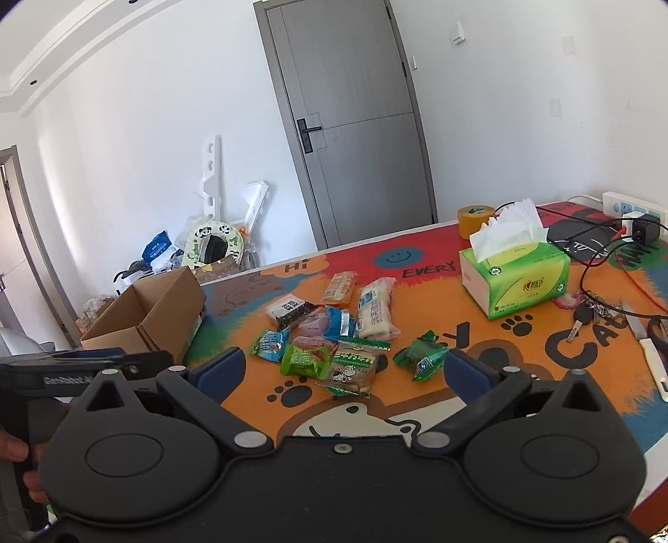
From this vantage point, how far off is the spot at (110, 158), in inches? 67.8 inches
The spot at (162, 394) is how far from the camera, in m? 0.073 meters
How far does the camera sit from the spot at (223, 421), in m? 0.061 meters
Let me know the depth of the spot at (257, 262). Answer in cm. 212.2 centimeters
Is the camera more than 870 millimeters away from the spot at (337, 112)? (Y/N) Y
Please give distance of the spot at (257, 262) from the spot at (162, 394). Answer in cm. 212.3 centimeters
